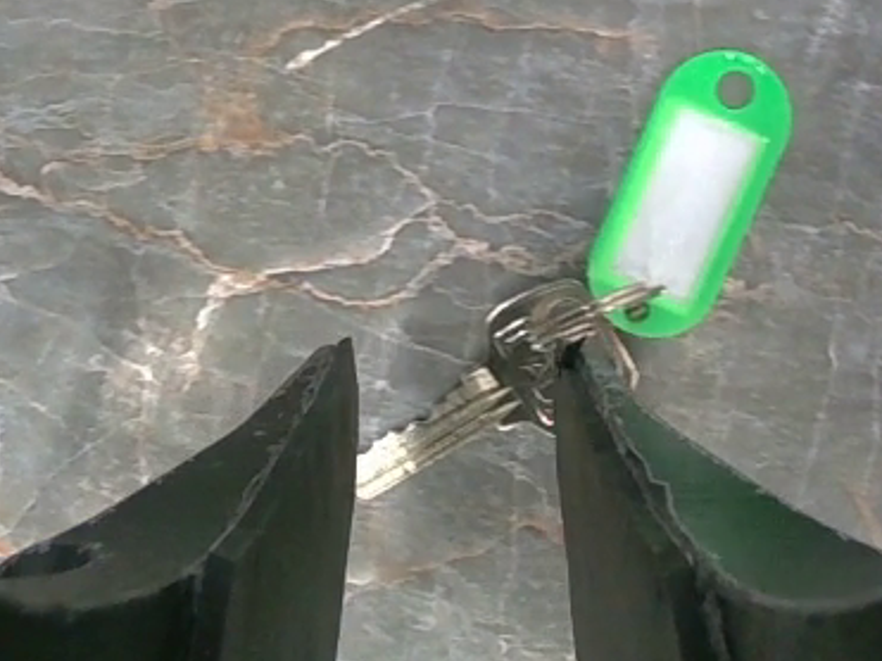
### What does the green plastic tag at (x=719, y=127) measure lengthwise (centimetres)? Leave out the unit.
4.9

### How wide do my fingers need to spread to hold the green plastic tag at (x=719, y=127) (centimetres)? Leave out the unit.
2.2

